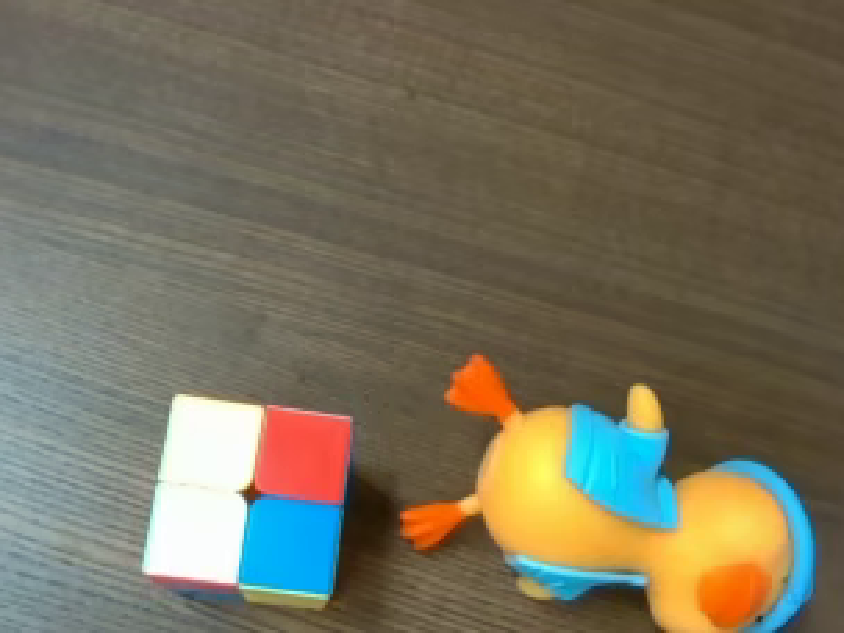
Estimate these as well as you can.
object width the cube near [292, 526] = 0.024 m
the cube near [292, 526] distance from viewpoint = 0.238 m
